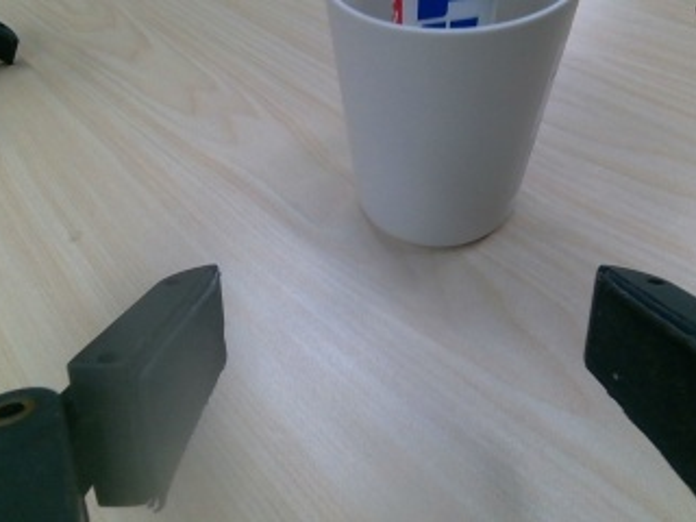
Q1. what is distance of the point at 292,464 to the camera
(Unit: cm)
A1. 15.4 centimetres

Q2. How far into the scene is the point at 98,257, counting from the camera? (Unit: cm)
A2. 21.4 centimetres

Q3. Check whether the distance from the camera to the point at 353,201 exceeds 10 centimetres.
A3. Yes

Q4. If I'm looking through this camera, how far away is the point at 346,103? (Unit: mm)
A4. 160 millimetres

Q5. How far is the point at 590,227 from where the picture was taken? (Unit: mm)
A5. 195 millimetres

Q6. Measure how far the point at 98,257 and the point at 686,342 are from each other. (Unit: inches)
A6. 8.6 inches

